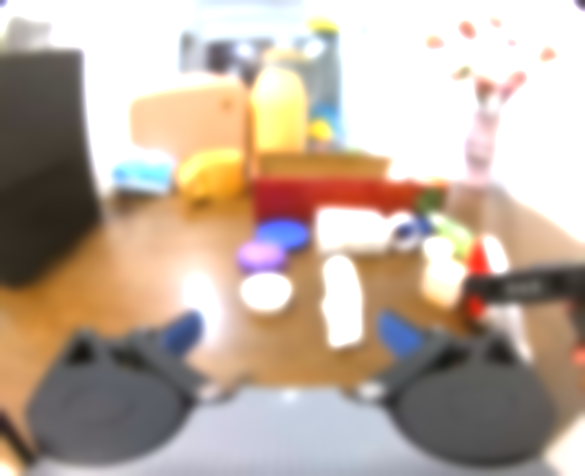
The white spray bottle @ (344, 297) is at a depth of 8.8 in.
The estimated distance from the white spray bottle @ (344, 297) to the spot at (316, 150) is 110.8 in.
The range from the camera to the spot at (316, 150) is 111.1 in.
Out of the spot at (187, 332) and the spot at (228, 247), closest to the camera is the spot at (187, 332).
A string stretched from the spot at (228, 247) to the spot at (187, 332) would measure 8.9 in.
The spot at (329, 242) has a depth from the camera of 12.2 in.
